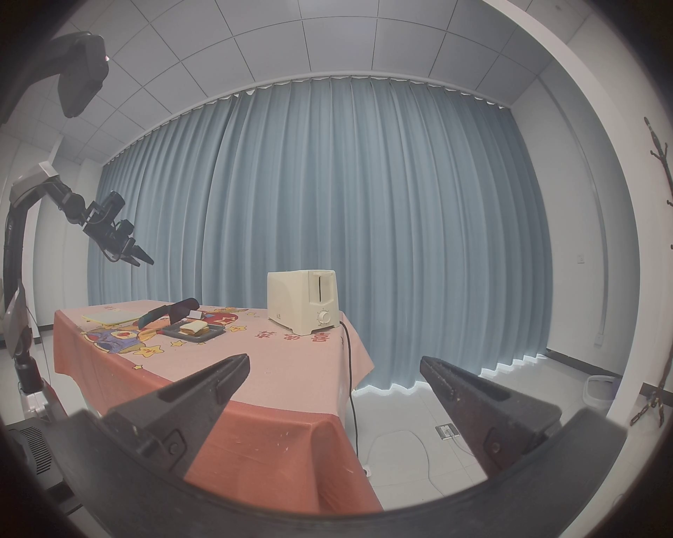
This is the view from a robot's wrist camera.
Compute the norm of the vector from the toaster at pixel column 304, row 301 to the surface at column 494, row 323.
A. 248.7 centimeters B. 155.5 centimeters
B
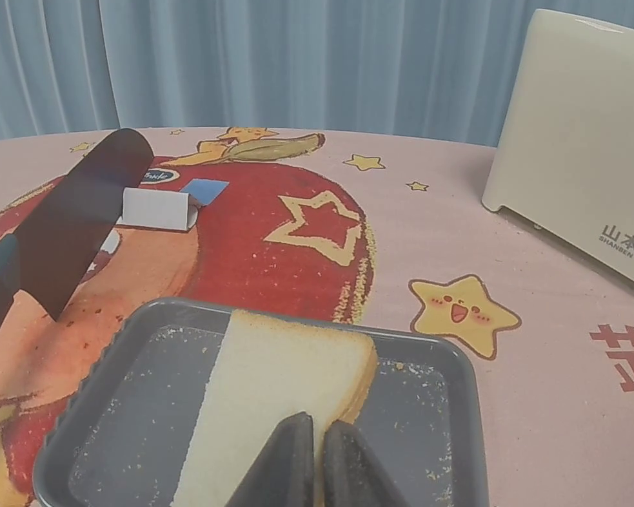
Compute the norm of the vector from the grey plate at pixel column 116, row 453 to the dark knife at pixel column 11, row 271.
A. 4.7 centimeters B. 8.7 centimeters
B
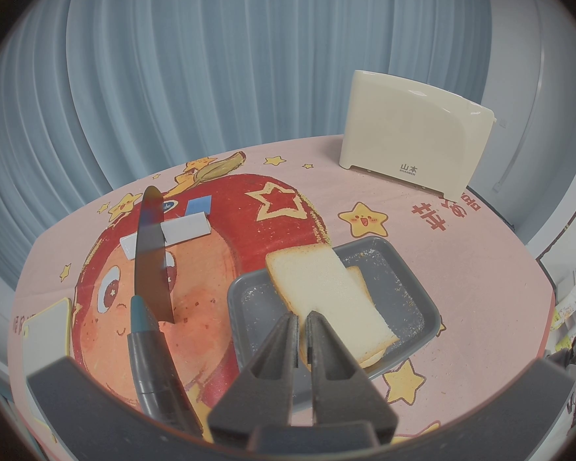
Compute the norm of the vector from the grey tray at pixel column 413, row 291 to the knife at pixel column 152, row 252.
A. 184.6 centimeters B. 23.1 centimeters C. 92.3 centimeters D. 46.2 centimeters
B
